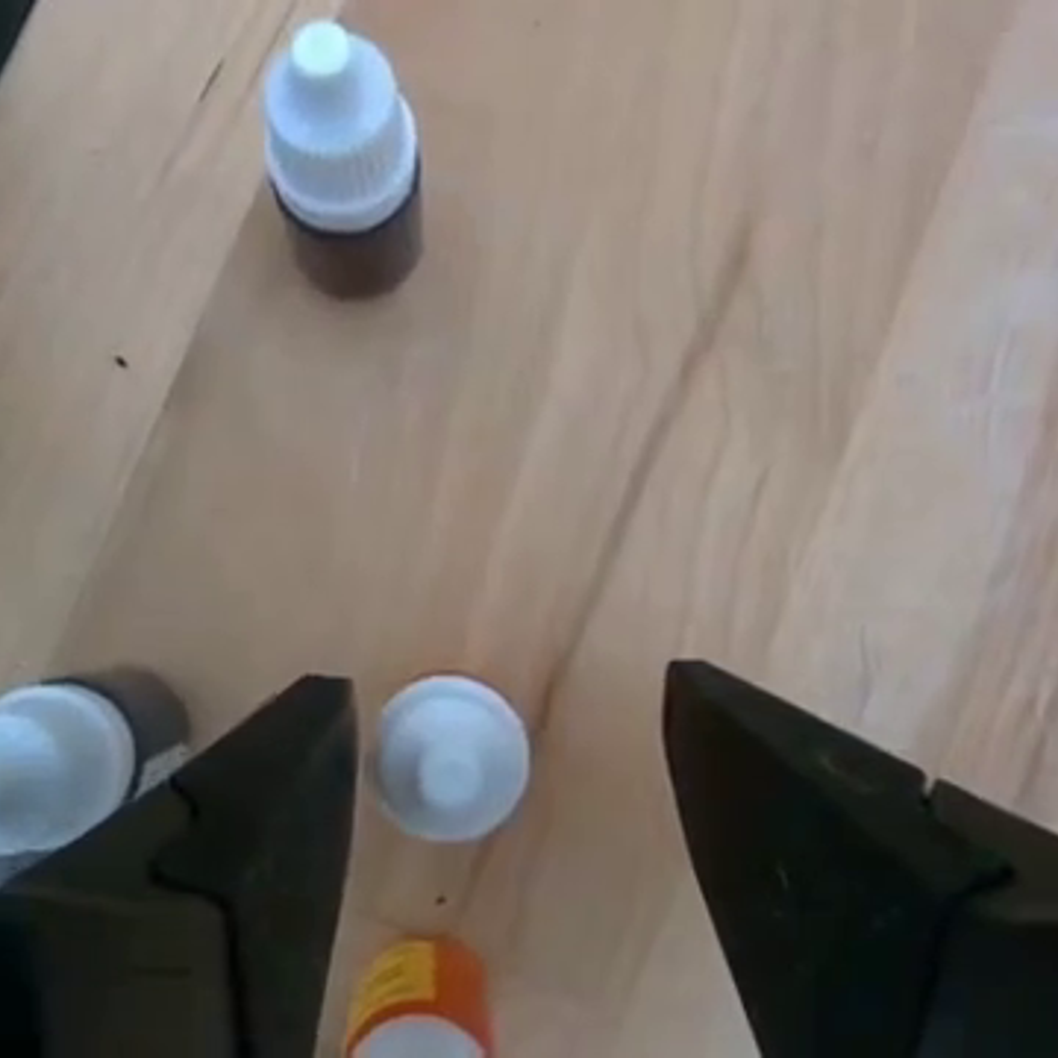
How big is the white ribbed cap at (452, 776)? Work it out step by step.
True size: about 1.5 cm
Edge pixels: (452, 677), (452, 839)
Size in the image = 839 - 677 = 162 px
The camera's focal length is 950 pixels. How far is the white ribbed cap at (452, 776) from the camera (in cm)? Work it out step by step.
Distance from the camera = focal length * true size / size in the image = 950 * 1.5 / 162 = 8.8 cm
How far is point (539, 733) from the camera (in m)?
0.13
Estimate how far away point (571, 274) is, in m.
0.14
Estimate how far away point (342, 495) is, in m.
0.14
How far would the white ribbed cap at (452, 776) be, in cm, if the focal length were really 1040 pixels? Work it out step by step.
Distance from the camera = focal length * true size / size in the image = 1040 * 1.5 / 162 = 9.6 cm
